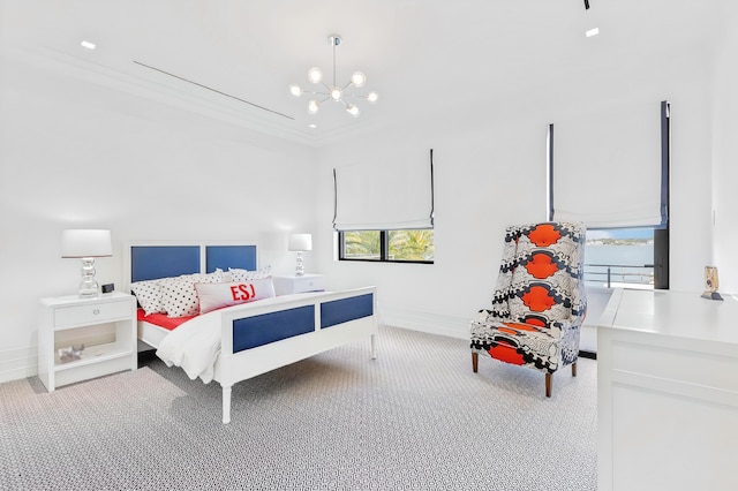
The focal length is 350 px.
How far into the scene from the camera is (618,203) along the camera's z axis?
3334 millimetres

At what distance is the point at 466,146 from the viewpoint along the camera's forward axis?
4305 millimetres

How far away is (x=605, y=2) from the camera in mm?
2383

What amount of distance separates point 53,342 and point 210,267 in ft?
5.52

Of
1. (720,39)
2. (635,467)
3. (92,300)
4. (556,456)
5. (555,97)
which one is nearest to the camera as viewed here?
(635,467)

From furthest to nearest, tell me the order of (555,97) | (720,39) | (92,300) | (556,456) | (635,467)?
1. (555,97)
2. (92,300)
3. (720,39)
4. (556,456)
5. (635,467)

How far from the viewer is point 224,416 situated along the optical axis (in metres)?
2.32

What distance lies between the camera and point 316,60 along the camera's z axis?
312cm

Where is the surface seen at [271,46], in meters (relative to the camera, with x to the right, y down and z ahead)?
(-0.81, -1.65, 2.92)

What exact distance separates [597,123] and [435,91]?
5.39 ft

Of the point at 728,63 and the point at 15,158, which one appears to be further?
the point at 15,158

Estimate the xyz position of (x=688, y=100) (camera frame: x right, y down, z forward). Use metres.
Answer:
(2.77, -1.25, 3.04)

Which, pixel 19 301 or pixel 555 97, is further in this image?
pixel 555 97

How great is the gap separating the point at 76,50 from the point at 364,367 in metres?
3.78

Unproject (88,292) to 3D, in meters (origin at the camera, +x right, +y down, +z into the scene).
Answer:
(-2.53, 0.42, 3.16)

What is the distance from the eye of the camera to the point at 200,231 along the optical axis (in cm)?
429

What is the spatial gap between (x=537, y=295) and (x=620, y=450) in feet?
7.20

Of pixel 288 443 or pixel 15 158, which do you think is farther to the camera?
pixel 15 158

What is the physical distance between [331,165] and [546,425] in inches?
176

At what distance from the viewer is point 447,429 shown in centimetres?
223

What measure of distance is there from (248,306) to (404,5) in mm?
2380

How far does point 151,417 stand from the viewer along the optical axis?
2.39 metres

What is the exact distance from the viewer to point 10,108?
302 centimetres
